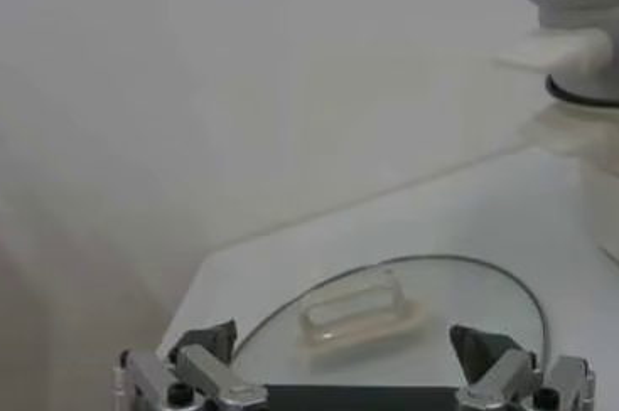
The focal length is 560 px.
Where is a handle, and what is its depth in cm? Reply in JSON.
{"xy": [554, 53], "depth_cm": 35.3}
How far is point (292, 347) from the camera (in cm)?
50.5
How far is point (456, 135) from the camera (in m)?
0.729
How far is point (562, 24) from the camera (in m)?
0.369
